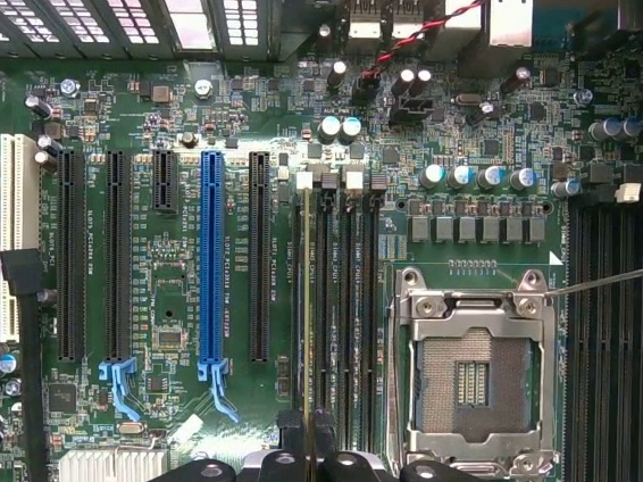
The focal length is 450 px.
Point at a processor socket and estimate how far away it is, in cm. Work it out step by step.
Location: (479, 417)
Endpoints: (411, 382), (555, 379)
Apparent span = √((555 − 411)² + (382 − 379)²) = 144 px
Actual span ≈ 6.6 cm
Depth = focal length × actual span ÷ apparent span = 450 × 6.6 ÷ 144 = 20.6 cm
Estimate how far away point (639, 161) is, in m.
0.202
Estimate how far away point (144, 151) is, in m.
0.197
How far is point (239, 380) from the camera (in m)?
0.198
